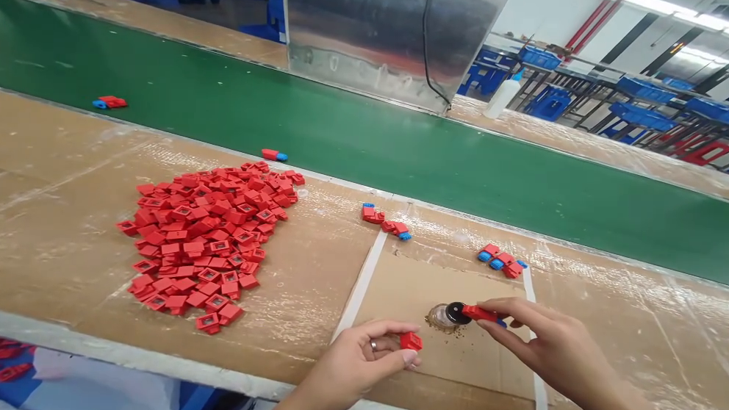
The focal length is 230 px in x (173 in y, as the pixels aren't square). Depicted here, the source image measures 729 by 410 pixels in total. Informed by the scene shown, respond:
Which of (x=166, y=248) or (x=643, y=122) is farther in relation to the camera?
(x=643, y=122)

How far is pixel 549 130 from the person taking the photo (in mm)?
1056

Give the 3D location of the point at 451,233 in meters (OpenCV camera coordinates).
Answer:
(0.167, 0.071, 0.430)

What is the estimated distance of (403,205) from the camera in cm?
47.2

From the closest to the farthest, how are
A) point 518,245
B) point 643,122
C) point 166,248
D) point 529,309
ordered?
point 529,309, point 166,248, point 518,245, point 643,122

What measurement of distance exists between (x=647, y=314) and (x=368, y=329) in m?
0.53

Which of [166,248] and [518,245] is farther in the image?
[518,245]

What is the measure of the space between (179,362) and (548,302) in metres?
0.51

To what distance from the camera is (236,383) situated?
0.711ft

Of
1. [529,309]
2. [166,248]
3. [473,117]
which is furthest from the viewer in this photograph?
[473,117]

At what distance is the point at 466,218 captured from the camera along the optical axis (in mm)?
475

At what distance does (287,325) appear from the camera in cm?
26.7

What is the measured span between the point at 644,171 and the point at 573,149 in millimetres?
335

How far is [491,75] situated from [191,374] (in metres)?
5.29

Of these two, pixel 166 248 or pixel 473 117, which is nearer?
pixel 166 248

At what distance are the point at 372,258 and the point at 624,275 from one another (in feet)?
1.75

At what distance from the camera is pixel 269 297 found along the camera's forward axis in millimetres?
292

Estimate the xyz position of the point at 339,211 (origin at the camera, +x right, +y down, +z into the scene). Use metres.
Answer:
(-0.044, 0.017, 0.426)

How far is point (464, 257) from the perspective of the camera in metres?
0.39

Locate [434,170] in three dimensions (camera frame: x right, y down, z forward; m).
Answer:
(0.186, -0.116, 0.631)

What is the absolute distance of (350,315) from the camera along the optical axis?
0.28 meters

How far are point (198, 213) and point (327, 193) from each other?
20.8 cm

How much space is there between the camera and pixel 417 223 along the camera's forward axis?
1.428 ft
